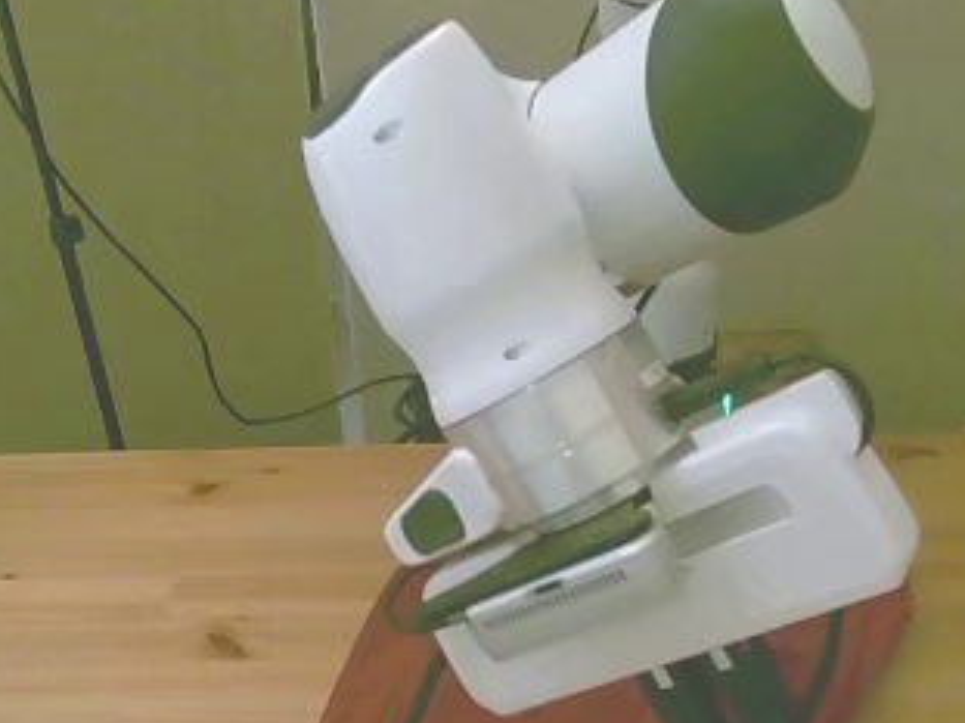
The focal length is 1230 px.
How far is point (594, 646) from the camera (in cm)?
49.5
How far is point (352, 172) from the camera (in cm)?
42.8
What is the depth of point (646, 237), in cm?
47.6
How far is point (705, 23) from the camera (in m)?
0.426
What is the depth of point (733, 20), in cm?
42.4
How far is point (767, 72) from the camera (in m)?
0.423
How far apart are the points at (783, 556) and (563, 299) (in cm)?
12.1
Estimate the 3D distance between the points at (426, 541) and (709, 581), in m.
0.113
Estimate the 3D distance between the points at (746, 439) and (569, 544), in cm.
7.8
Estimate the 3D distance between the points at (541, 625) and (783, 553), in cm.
10.8
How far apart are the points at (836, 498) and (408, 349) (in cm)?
16.3
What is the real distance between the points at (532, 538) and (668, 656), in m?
0.071
